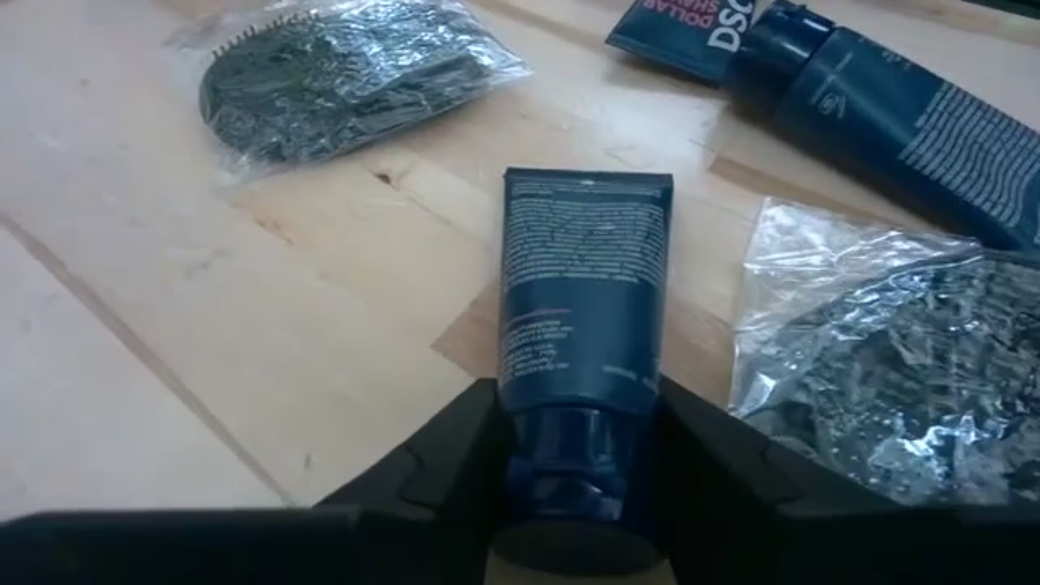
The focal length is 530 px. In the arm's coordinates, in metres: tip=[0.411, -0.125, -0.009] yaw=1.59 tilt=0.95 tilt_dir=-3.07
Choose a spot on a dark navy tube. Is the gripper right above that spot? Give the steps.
Dark navy tube: at (579, 309)
Spot straight below the gripper: (572, 389)
Error right in the picture: about 0.002 m
Error up in the picture: about 0.007 m
Picture right, in the arm's axes = (cos(yaw), sin(yaw)) = (cos(1.59), sin(1.59)) = (-0.019, 1.000)
Picture up, in the arm's axes = (-sin(yaw), cos(yaw)) = (-1.000, -0.019)
Move = error right * picture right + error up * picture up = 0.002 * (-0.019, 1.000) + 0.007 * (-1.000, -0.019) = (-0.007, 0.002) m
Goal = tip + move = (0.411, -0.125) + (-0.007, 0.002) = (0.404, -0.123) m
Distance to move = sqrt((-0.007)^2 + 0.002^2) = 0.007 m
Lined up (within 0.02 m)? 0.007 < 0.02, so yes
